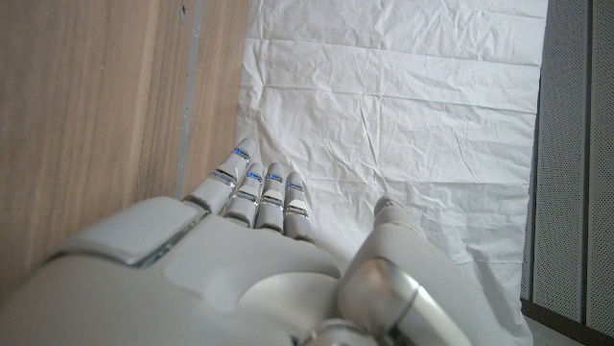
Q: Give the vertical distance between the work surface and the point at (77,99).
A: Roughly 0.0 cm.
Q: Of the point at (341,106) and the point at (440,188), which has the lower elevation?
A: The point at (341,106).
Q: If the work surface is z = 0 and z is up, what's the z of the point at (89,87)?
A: Roughly 0.0 cm.
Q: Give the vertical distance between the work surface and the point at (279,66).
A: Roughly 8.9 cm.
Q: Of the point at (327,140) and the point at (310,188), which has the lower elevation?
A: The point at (310,188).
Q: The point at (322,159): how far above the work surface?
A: Roughly 21.6 cm.
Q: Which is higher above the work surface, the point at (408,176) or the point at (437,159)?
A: The point at (437,159).
